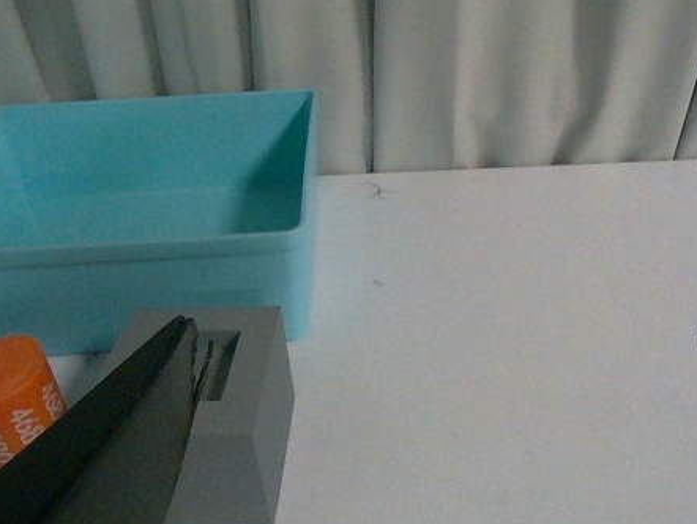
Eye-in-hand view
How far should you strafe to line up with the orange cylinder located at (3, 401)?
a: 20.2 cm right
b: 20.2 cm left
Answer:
b
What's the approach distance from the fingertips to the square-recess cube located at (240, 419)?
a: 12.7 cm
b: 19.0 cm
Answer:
a
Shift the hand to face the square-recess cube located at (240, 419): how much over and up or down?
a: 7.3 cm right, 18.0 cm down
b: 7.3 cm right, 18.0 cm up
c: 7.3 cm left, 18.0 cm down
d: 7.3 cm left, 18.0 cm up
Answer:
c
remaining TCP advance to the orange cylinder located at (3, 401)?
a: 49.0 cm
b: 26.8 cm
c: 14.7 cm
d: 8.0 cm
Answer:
c
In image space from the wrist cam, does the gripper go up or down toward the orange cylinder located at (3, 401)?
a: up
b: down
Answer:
b
